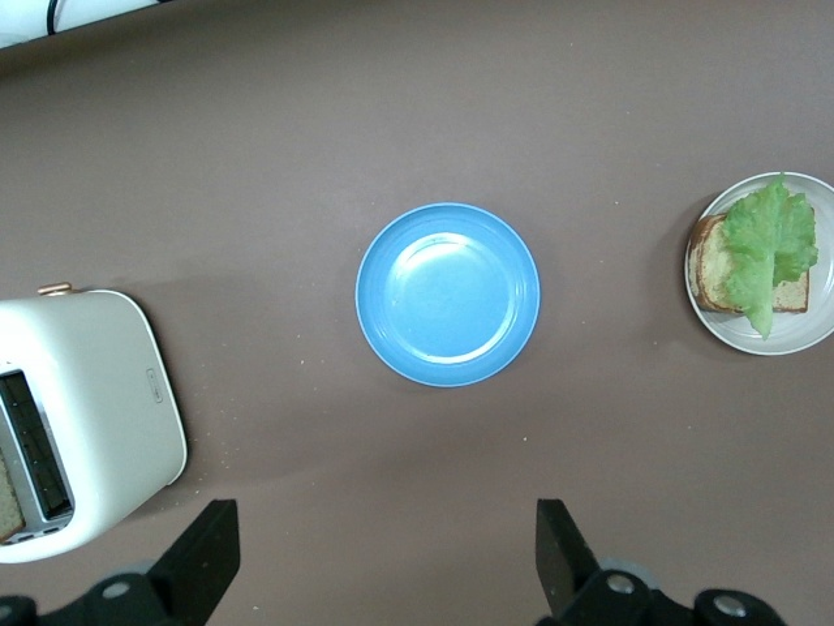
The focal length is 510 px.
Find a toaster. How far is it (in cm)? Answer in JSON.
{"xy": [91, 424], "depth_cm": 42.7}
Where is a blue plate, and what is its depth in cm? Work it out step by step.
Position in the image: (447, 283)
Edge pixels: (356, 295), (538, 295)
Size in pixels = 538 - 356 = 182 px
True size: about 19.7 cm
Depth = focal length * true size / size in pixels = 510 * 19.7 / 182 = 55.2 cm
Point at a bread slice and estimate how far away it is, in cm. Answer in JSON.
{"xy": [710, 264], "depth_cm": 52.0}
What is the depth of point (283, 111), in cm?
54.9
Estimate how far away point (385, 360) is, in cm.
55.1
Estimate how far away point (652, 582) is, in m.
0.595
